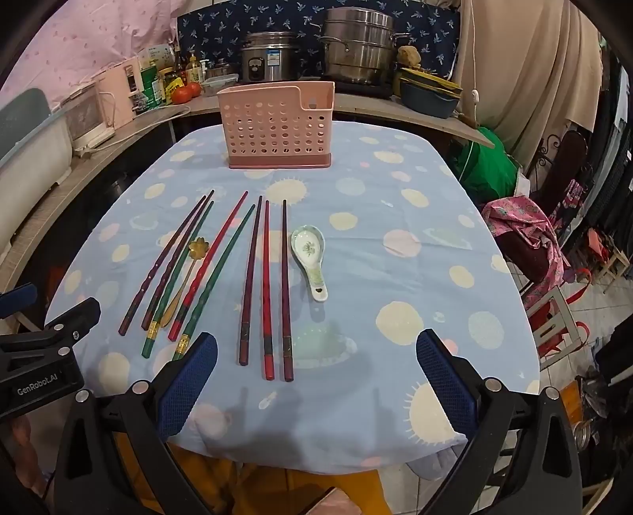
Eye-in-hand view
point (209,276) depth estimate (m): 0.25
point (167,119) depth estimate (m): 0.54
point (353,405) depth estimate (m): 0.17
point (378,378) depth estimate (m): 0.19
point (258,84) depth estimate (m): 0.33
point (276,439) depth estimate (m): 0.15
